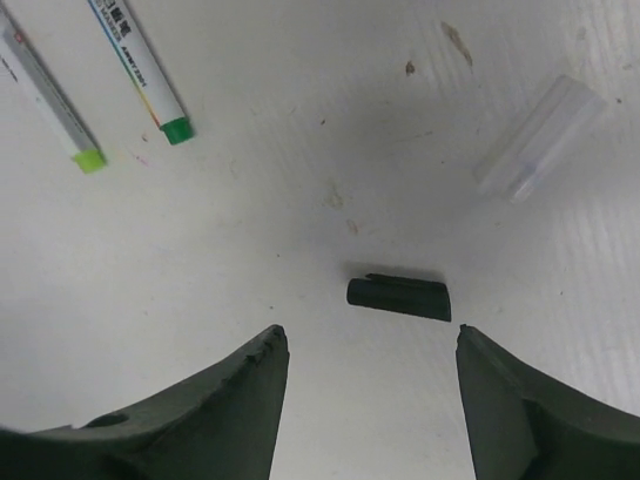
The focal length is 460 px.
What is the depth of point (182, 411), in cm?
8.0
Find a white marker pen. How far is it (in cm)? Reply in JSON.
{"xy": [145, 71], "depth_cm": 16.0}
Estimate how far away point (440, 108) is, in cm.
15.0
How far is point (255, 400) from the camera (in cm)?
11.4
